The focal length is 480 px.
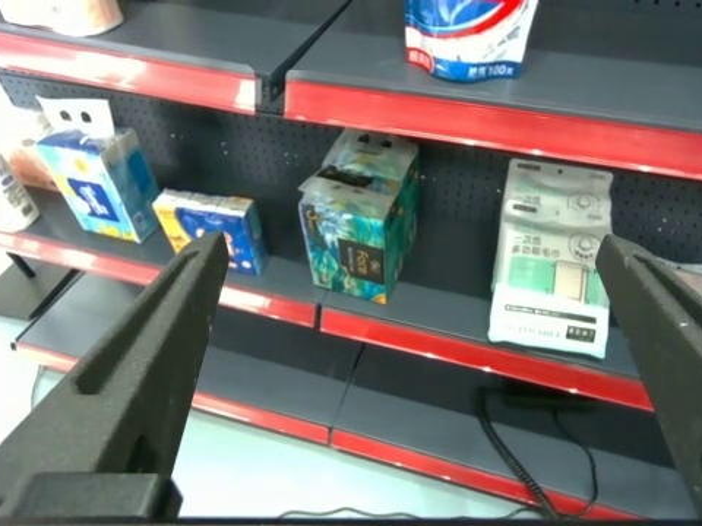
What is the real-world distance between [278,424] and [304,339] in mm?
203

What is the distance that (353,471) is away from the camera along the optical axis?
106.9 cm

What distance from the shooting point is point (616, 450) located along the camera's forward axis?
37.95 inches

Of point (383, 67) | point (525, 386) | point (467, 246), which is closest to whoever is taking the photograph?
point (383, 67)

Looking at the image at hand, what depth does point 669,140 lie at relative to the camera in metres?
0.42

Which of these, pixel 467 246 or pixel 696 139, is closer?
pixel 696 139

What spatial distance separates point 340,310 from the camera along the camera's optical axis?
2.534 feet

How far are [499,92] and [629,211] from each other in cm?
47.6

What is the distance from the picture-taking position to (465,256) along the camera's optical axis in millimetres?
849

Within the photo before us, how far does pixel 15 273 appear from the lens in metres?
1.50

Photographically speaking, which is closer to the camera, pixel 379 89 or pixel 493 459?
pixel 379 89

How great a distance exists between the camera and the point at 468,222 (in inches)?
35.63

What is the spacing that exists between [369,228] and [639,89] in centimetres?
35.5

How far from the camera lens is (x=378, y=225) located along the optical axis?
0.66 meters

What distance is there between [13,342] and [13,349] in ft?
0.07

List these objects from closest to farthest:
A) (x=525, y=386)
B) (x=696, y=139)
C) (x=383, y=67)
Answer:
(x=696, y=139) < (x=383, y=67) < (x=525, y=386)

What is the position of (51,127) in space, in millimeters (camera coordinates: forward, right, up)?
(828, -490, 223)

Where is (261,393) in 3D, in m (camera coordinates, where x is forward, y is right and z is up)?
(1.061, -0.190, -0.287)

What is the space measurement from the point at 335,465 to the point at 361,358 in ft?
0.80

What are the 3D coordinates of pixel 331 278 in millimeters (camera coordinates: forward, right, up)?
(777, -27, -25)

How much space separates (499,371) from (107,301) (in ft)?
3.31

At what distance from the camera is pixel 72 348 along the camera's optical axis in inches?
46.00

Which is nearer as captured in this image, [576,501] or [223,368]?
[576,501]
